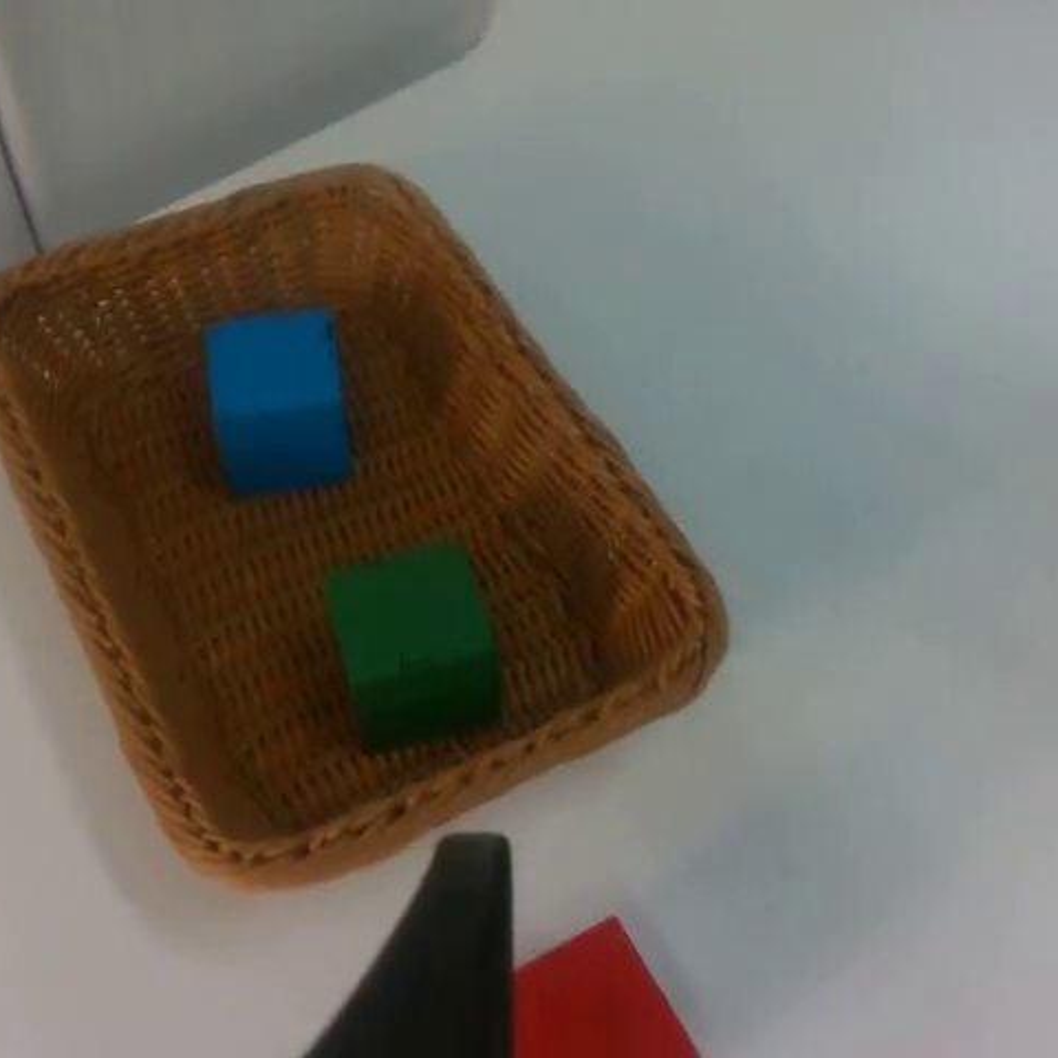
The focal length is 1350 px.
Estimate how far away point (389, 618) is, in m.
0.451
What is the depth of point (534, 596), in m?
0.520
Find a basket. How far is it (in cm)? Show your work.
Pixel: (666, 552)
Endpoints: (73, 625), (560, 382)
Size in pixels = √((560 − 73)² + (625 − 382)²) = 544 px
Physical size ≈ 19.6 cm
Depth = focal length × physical size / size in pixels = 1350 × 19.6 / 544 = 48.6 cm
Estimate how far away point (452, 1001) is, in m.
0.083
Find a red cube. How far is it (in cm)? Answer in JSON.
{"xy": [600, 1003], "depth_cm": 39.5}
